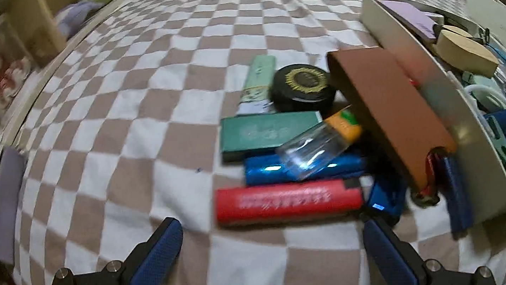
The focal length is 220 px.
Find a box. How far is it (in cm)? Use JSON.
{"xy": [447, 113], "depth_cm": 12.3}
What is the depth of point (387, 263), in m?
0.08
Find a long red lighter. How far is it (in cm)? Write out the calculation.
Pixel: (288, 201)
Endpoints: (287, 183), (290, 221)
Span in the image = √((290 - 287)² + (221 - 183)²) = 38 px
True span ≈ 1.9 cm
Depth = focal length · true span / span in the image = 220 · 1.9 / 38 = 11.0 cm
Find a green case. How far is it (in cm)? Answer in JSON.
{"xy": [270, 136], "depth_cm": 13.0}
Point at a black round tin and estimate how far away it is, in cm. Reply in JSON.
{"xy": [302, 86], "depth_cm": 14.7}
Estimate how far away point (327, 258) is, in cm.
9.9
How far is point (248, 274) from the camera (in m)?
0.10
